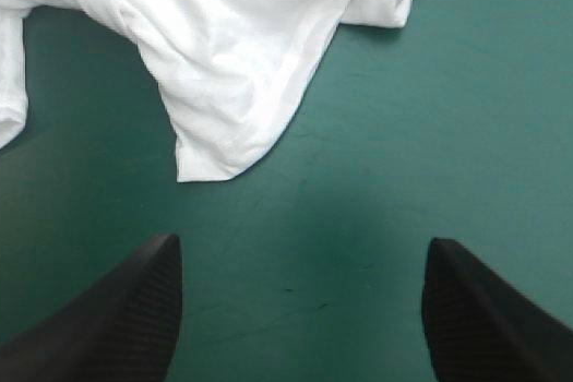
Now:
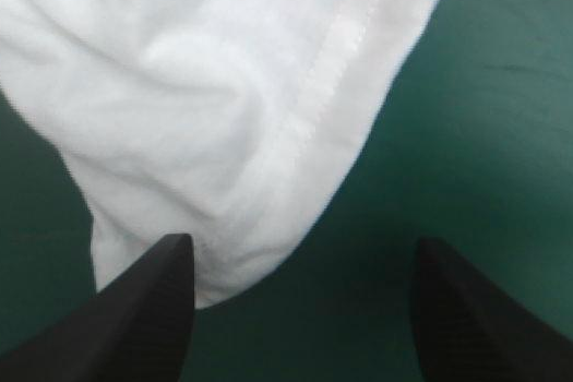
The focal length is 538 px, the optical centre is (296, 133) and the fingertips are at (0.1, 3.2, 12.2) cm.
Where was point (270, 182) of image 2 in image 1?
[259, 115]
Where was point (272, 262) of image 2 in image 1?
[260, 152]
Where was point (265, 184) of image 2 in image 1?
[258, 116]
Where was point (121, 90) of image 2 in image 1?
[199, 75]
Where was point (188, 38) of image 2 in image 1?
[228, 56]
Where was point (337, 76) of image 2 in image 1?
[287, 76]
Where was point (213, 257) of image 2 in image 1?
[236, 144]
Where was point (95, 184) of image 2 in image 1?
[182, 118]
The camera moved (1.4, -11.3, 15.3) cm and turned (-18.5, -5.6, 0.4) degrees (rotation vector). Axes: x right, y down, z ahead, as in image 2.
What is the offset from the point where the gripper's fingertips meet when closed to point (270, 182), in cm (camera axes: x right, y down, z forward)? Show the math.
Same point in image 1: (259, 115)
Lens distortion: small
Corrected for the turn = (259, 115) rotated by (18.5, 5.6, -0.4) degrees = (311, -67)
Disparity in y = -67 - 182 = -249 px
Pixels from centre = -67 - 133 = -200 px
Depth = (focal length * move down - pixels from centre * move ahead) / disparity = (538 * (-11.3) - (-200) * 15.3) / (-249) = (-6079.4 - (-3060)) / (-249) = -3019.4 / (-249) = 12.1 cm
Right of the camera = (x - centre x) * depth / focal length = (270 - 296) * 12.1 / 538 = -0.6 cm
Down from the camera = (y - centre y) * depth / focal length = (182 - 133) * 12.1 / 538 = 1.1 cm
From the fingertips = (right, down, depth) - fingertips = (-0.6, 1.1, 12.1) - (0.1, 3.2, 12.2) = (-0.7, -2.1, -0.1) cm
Is that point where the fingertips would close? no
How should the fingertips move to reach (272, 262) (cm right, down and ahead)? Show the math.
Same point in image 1: (260, 152)
Lens distortion: small
Corrected for the turn = (260, 152) rotated by (18.5, 5.6, -0.4) degrees = (312, -26)
Disparity in y = -26 - 262 = -288 px
Pixels from centre = -26 - 133 = -159 px
Depth = (focal length * move down - pixels from centre * move ahead) / disparity = (538 * (-11.3) - (-159) * 15.3) / (-288) = (-6079.4 - (-2432.7)) / (-288) = -3646.7 / (-288) = 12.7 cm
Right of the camera = (x - centre x) * depth / focal length = (272 - 296) * 12.7 / 538 = -0.6 cm
Down from the camera = (y - centre y) * depth / focal length = (262 - 133) * 12.7 / 538 = 3.0 cm
From the fingertips = (right, down, depth) - fingertips = (-0.6, 3.0, 12.7) - (0.1, 3.2, 12.2) = (-0.7, -0.2, 0.5) cm
Is that point where the fingertips would close? yes
